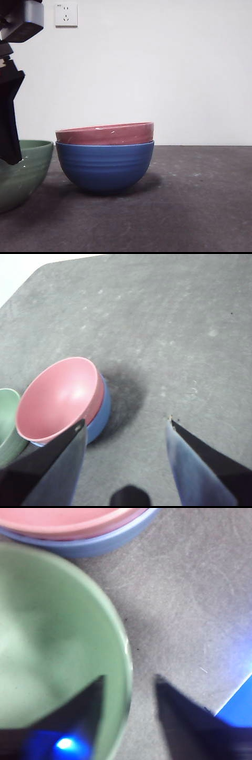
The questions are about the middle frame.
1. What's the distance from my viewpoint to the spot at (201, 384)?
38.3 cm
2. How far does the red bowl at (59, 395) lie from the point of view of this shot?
43.7 cm
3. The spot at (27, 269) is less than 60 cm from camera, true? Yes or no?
no
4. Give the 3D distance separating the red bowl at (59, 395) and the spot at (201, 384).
25.2 cm
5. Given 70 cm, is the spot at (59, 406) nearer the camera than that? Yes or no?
yes
